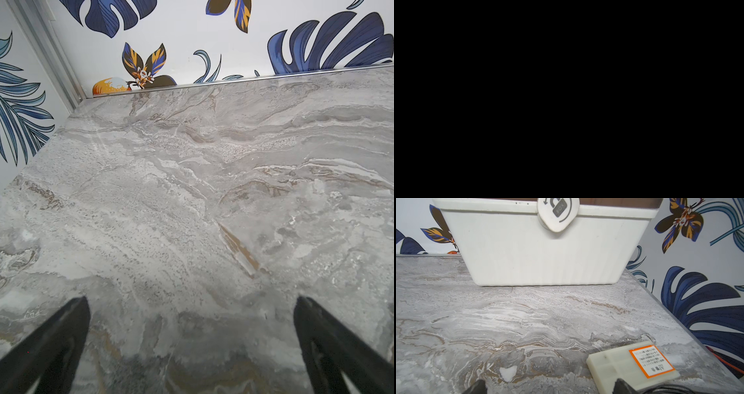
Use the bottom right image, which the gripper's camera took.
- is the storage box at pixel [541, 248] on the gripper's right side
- no
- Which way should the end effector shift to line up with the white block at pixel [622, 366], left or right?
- Hmm, right.
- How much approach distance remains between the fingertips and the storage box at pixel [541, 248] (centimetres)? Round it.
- 18 centimetres.
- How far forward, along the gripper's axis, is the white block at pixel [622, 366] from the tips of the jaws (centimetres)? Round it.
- Estimated 5 centimetres.
